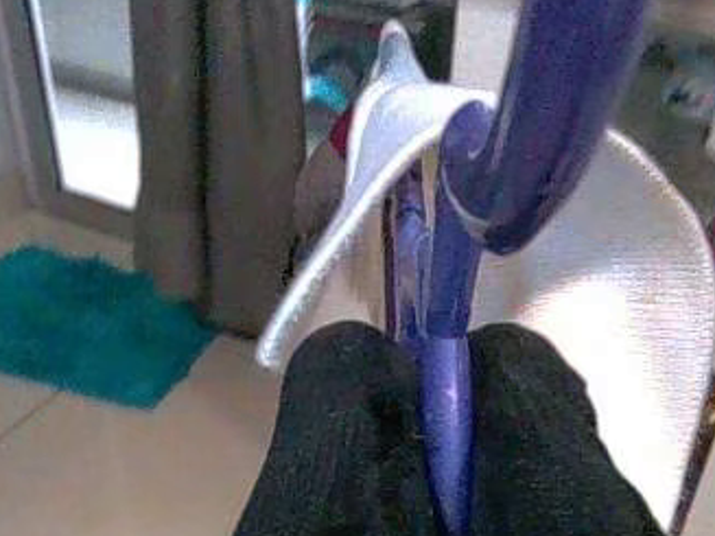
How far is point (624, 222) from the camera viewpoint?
12.4 cm

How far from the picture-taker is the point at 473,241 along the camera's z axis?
0.252 feet

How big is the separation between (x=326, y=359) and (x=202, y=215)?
1.154 meters

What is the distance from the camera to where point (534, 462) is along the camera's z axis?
0.231 ft

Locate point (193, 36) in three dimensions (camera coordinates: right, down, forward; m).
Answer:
(-0.200, -0.284, 1.082)

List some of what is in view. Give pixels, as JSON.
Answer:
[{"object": "blue hanger", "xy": [538, 66]}]

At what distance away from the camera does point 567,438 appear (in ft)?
0.239

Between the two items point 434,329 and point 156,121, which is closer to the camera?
point 434,329

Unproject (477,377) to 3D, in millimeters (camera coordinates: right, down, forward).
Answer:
(12, 11, 84)

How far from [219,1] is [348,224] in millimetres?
998

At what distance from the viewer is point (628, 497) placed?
0.222ft

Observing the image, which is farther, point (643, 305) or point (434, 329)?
point (643, 305)

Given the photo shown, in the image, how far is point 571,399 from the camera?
0.079 m

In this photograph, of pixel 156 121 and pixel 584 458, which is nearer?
pixel 584 458

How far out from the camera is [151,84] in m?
1.119

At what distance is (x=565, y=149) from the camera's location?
61 millimetres

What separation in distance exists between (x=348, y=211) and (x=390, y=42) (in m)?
0.096
